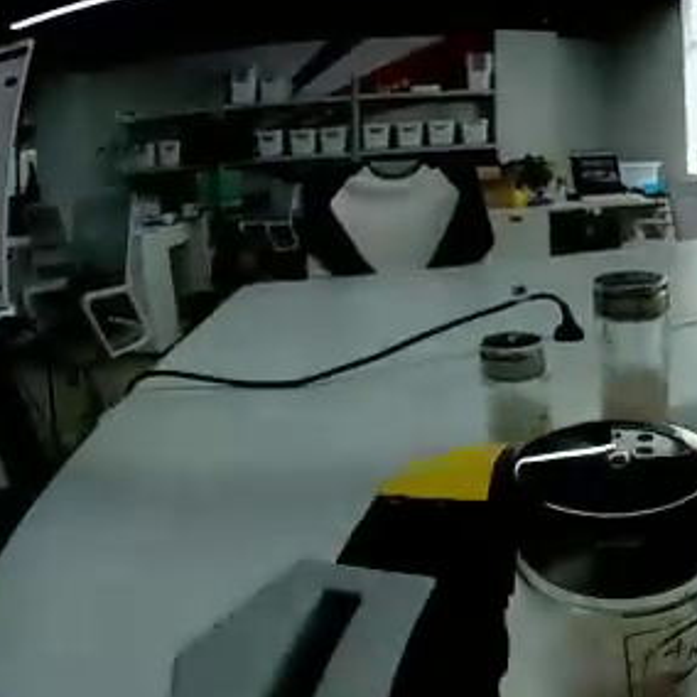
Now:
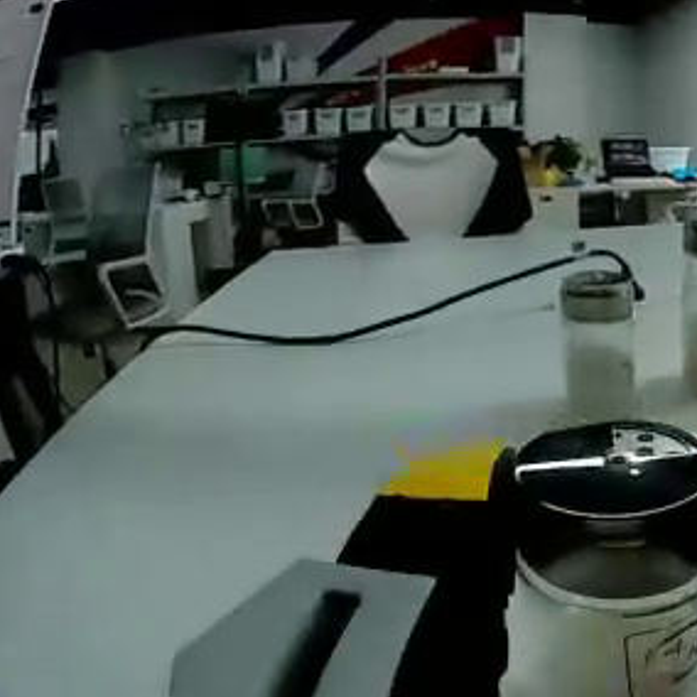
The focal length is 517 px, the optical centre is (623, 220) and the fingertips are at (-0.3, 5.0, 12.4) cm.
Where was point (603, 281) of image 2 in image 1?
[515, 344]
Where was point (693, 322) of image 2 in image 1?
[607, 376]
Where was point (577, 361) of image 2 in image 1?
[496, 417]
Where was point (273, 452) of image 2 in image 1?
[249, 489]
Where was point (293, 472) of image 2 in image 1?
[267, 506]
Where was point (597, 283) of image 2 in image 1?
[510, 345]
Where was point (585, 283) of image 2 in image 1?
[498, 345]
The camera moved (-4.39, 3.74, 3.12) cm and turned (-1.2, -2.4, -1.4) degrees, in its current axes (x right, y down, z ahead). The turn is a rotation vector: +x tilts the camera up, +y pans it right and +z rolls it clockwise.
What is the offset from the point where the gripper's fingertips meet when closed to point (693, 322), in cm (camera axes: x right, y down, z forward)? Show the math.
Same point in image 1: (607, 376)
Lens distortion: small
With the camera's turn undone = (607, 376) rotated by (1.2, 2.4, 1.4) degrees = (625, 364)
Shift in x = 625 - 693 = -68 px
Pixels from centre = 625 - 623 = 2 px
Depth = (focal length * move right - pixels from centre * move ahead) / shift = (517 * (-4.39) - 2 * 3.12) / (-68) = (-2269.63 - 6.24) / (-68) = -2275.87 / (-68) = 33.5 cm
Right of the camera = (x - centre x) * depth / focal length = (693 - 623) * 33.5 / 517 = 4.5 cm
Down from the camera = (y - centre y) * depth / focal length = (322 - 220) * 33.5 / 517 = 6.6 cm
Offset = (right, down, depth) - fingertips = (4.5, 6.6, 33.5) - (-0.3, 5.0, 12.4) = (4.8, 1.6, 21.1) cm
Would the fingertips close on that exact spot? no
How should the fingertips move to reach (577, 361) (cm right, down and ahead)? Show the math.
Same point in image 1: (496, 417)
Lens distortion: too large to triangulate
Estimated depth ≈ 30.0 cm
Right of the camera ≈ -2.7 cm
Down from the camera ≈ 8.4 cm
Offset = (right, down, depth) - fingertips = (-2.7, 8.4, 30.0) - (-0.3, 5.0, 12.4) = (-2.4, 3.4, 17.6) cm
Would the fingertips close on that exact spot? no
